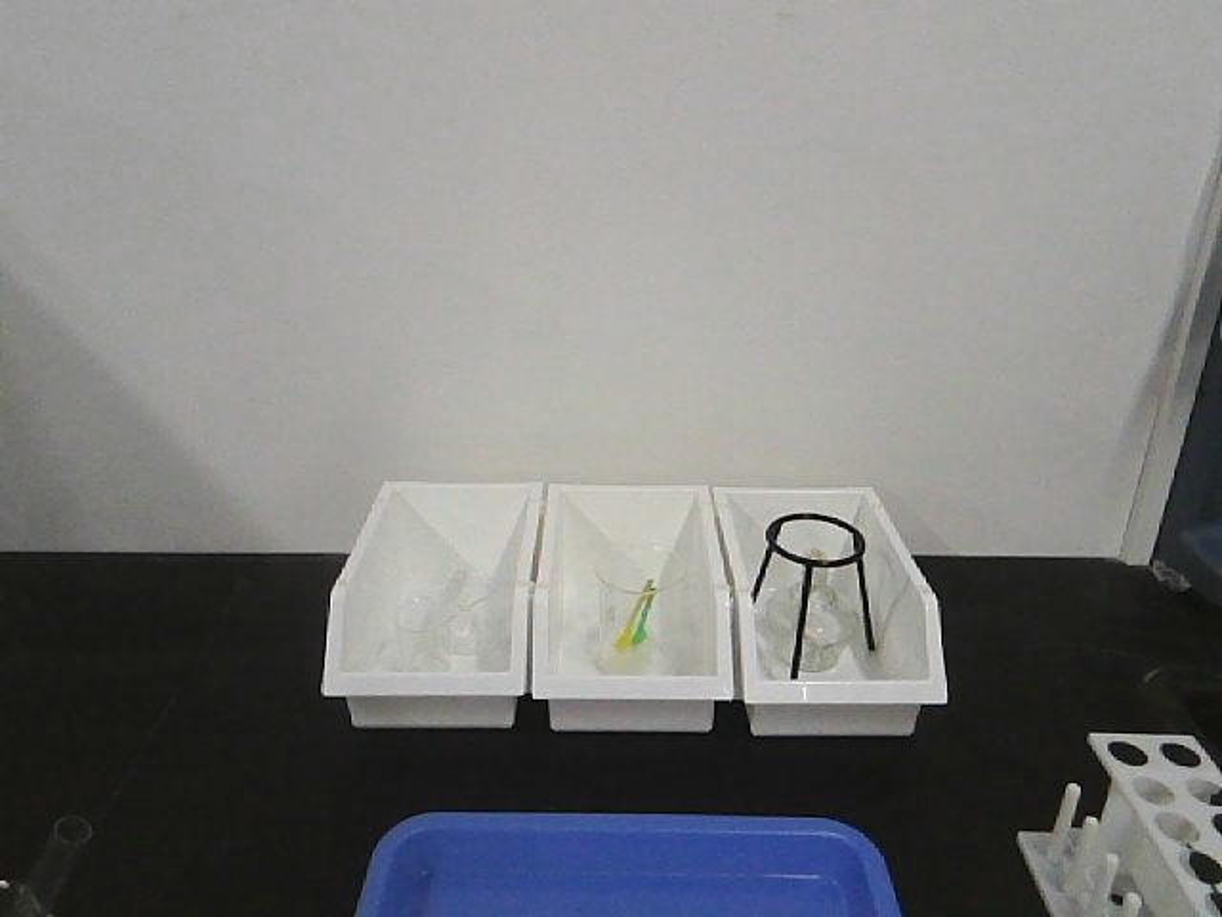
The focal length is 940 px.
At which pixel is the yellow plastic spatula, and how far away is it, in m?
(625, 639), 0.833 m
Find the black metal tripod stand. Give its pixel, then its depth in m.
(772, 549), 0.902 m
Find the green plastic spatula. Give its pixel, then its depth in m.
(642, 631), 0.837 m
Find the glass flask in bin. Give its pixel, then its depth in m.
(823, 646), 0.831 m
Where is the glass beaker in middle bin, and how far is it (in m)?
(636, 629), 0.819 m
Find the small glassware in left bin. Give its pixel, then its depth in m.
(442, 631), 0.828 m
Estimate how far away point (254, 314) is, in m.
0.900
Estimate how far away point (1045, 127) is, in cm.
82.5
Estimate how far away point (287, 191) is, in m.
0.853
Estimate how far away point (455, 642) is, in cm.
84.8
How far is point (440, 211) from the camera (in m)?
0.854
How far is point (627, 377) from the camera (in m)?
0.922
